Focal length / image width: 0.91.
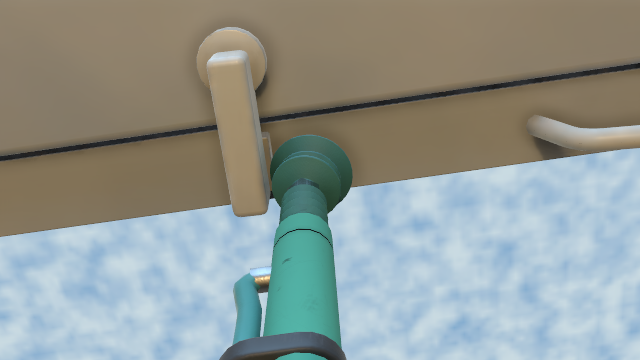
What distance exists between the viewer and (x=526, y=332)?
0.302 meters

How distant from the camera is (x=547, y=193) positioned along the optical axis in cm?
27.3

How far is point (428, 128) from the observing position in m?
0.244

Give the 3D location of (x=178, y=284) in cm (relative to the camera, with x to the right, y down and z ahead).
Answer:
(-7.0, 5.2, 28.8)

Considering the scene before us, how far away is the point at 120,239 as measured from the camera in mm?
278

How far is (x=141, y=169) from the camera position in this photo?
0.248 m

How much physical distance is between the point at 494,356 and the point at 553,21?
17.6 cm

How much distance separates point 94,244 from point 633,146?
0.236 m

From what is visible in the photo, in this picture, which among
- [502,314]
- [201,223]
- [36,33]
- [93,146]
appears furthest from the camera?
[502,314]

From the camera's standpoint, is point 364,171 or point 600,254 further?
point 600,254

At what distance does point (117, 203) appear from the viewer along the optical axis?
254 millimetres

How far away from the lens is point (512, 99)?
24.0cm

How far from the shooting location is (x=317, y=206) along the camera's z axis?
191 millimetres

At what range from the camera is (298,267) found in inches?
5.77

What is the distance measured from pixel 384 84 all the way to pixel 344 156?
1.29 inches

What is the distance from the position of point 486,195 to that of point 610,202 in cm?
6.0

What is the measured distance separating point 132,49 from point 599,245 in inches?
9.12

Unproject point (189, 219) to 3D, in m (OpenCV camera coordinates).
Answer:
(-0.062, 0.019, 0.275)

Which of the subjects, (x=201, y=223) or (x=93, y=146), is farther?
(x=201, y=223)

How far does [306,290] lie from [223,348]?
0.601 feet

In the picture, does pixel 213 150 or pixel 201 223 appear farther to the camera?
pixel 201 223

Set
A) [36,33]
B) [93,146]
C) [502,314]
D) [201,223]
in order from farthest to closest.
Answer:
[502,314] → [201,223] → [93,146] → [36,33]

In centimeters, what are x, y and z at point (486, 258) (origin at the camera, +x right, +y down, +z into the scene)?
(8.2, 3.8, 28.6)
